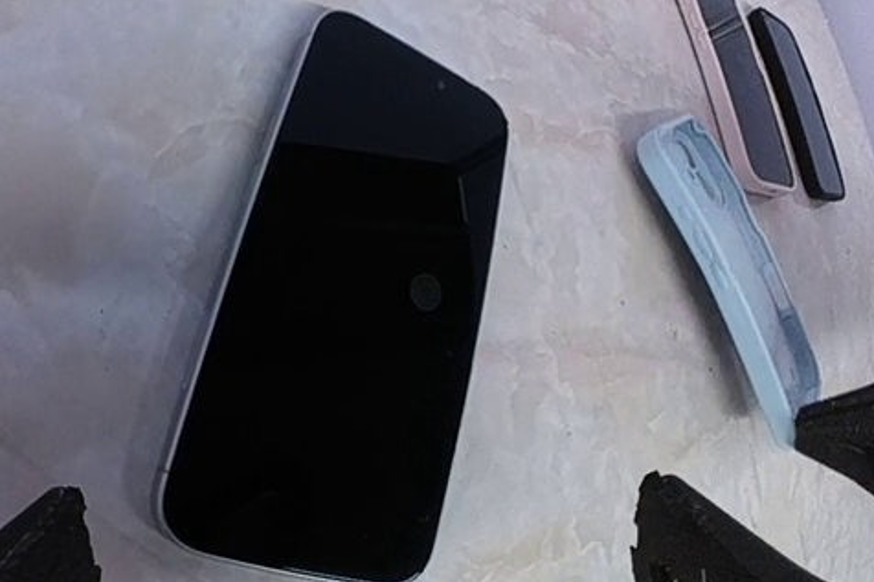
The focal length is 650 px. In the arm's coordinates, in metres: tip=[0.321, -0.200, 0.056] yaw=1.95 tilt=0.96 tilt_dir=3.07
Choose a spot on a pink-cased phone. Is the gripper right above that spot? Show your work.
Pink-cased phone: at (729, 76)
Where the gripper would land: (257, 506)
Offset right in the image ≈ 0.269 m
Offset up in the image ≈ 0.193 m
Image right, in the arm's axes = (cos(yaw), sin(yaw)) = (cos(1.95), sin(1.95)) = (-0.370, 0.929)
Image up, in the arm's axes = (-sin(yaw), cos(yaw)) = (-0.929, -0.370)
Move = offset right · image right + offset up · image up = 0.269 · (-0.370, 0.929) + 0.193 · (-0.929, -0.370) = (-0.279, 0.178) m
Target = tip + move = (0.321, -0.200) + (-0.279, 0.178) = (0.042, -0.022) m
Distance to move = √((-0.279)² + 0.178²) = 0.331 m
Lined up (within 0.02 m)? 0.331 ≥ 0.02, so no
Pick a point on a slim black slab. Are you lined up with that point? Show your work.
Slim black slab: at (797, 103)
Where the gripper would land: (257, 506)
Offset right in the image ≈ 0.393 m
Offset up in the image ≈ 0.216 m
Image right, in the arm's axes = (cos(yaw), sin(yaw)) = (cos(1.95), sin(1.95)) = (-0.370, 0.929)
Image up, in the arm's axes = (-sin(yaw), cos(yaw)) = (-0.929, -0.370)
Move = offset right · image right + offset up · image up = 0.393 · (-0.370, 0.929) + 0.216 · (-0.929, -0.370) = (-0.346, 0.285) m
Target = tip + move = (0.321, -0.200) + (-0.346, 0.285) = (-0.025, 0.085) m
Distance to move = √((-0.346)² + 0.285²) = 0.448 m
Lined up (within 0.02 m)? 0.448 ≥ 0.02, so no
